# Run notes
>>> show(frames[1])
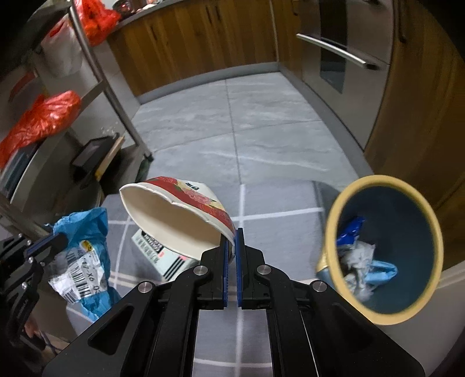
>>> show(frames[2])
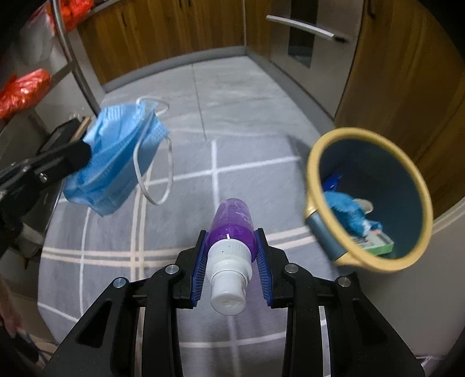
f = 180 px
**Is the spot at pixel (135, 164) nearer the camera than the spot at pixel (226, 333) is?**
Yep

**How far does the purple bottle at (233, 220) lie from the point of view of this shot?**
10.9 centimetres

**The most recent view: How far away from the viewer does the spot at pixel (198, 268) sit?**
8.4 centimetres

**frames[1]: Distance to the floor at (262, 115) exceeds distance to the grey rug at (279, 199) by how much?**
54.2 centimetres

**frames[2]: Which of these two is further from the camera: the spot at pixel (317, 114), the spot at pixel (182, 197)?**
The spot at pixel (317, 114)

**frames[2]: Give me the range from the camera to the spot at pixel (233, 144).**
30.2 centimetres

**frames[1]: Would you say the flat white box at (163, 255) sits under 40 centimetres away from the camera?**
Yep

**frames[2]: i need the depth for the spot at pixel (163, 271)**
7.5 centimetres

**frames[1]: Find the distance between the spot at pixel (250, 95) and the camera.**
99.9 centimetres

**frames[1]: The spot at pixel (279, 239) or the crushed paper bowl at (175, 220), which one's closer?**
The crushed paper bowl at (175, 220)

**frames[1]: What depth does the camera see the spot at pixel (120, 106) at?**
55.3 centimetres

